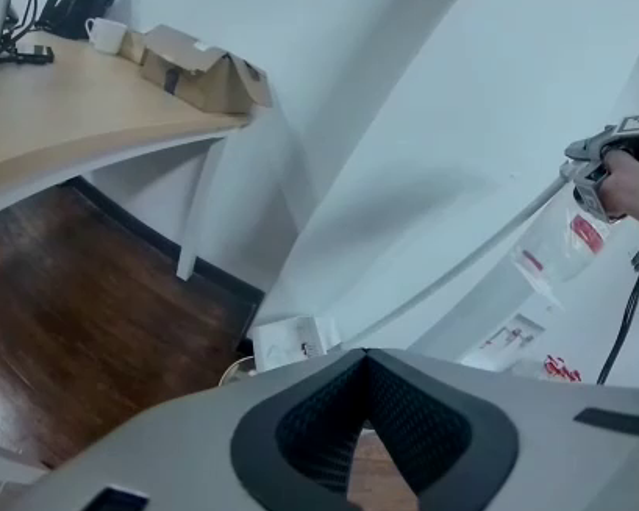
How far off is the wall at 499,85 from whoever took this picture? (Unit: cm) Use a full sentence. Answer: From the lens, the wall at 499,85 is about 33 centimetres away.
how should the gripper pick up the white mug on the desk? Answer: gently, by the handle or rim
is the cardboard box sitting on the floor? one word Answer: No
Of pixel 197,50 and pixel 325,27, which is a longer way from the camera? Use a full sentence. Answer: Of pixel 197,50 and pixel 325,27, the more distant from the viewpoint is pixel 325,27.
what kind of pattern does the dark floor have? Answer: wood grain
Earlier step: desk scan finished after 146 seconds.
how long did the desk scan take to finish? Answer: The desk scan took 146 seconds.
